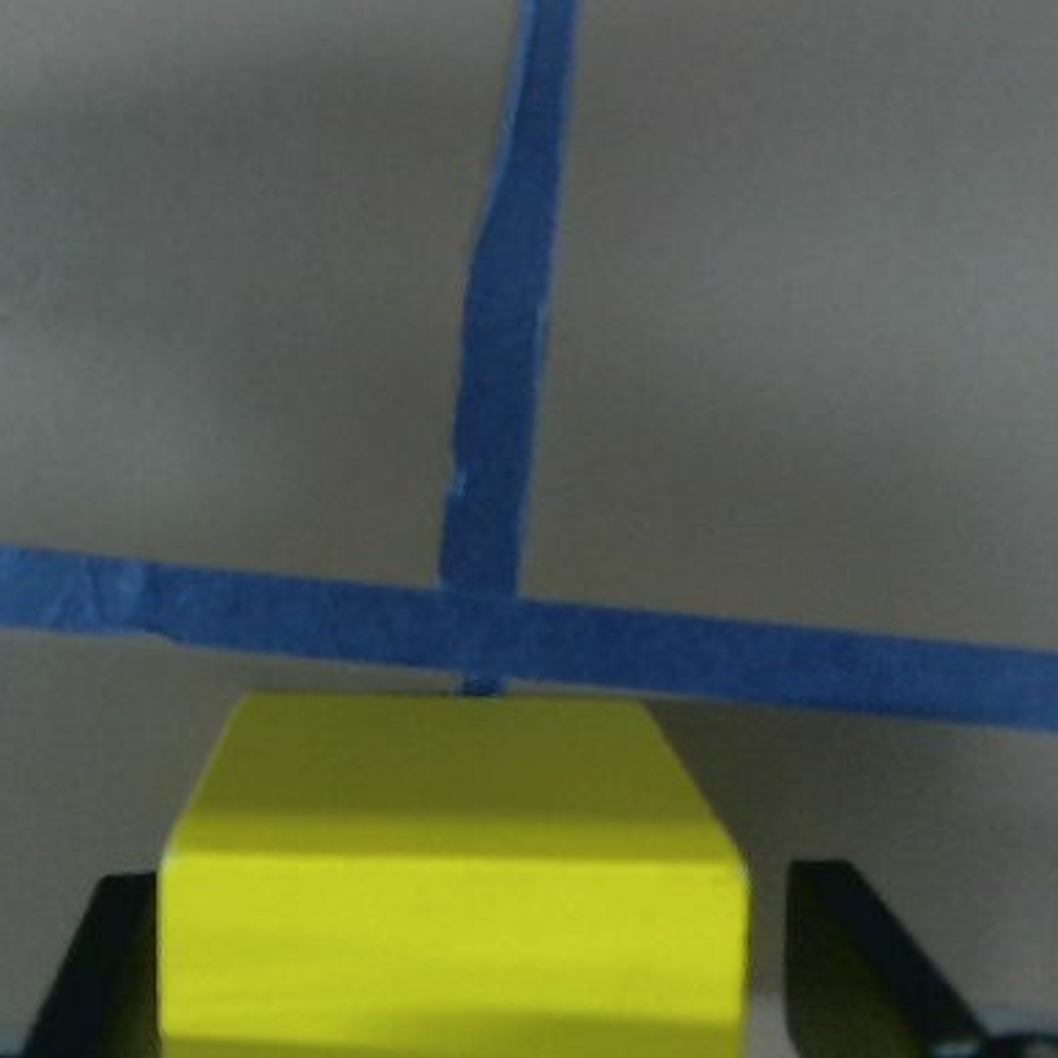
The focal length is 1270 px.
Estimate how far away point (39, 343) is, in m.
0.156
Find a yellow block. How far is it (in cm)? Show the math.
Position in the image: (439, 908)
Edges: (160, 905), (746, 905)
Apparent size = 746 − 160 = 586 px
True size ≈ 4.8 cm
Depth = focal length × true size / apparent size = 1270 × 4.8 / 586 = 10.4 cm
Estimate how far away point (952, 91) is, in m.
0.151
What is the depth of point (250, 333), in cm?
15.5
